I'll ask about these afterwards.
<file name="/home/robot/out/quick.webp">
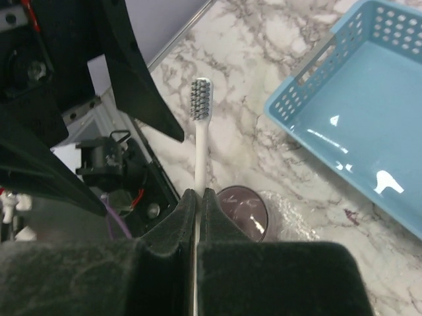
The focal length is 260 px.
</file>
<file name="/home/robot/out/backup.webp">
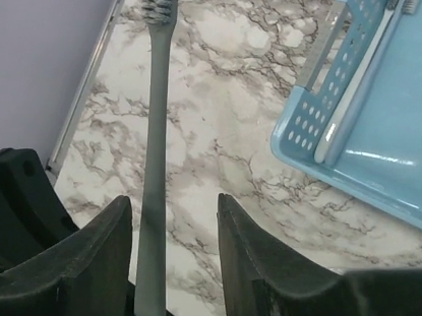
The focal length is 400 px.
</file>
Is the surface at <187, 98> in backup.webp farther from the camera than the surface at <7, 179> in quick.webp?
Yes.
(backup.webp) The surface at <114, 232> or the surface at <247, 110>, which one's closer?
The surface at <114, 232>.
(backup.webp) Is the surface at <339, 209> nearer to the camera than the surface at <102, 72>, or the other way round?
The surface at <339, 209>.
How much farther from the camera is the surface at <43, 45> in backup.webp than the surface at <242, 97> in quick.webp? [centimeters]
10.2 centimetres.
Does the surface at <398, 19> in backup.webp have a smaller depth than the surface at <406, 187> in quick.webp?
No.
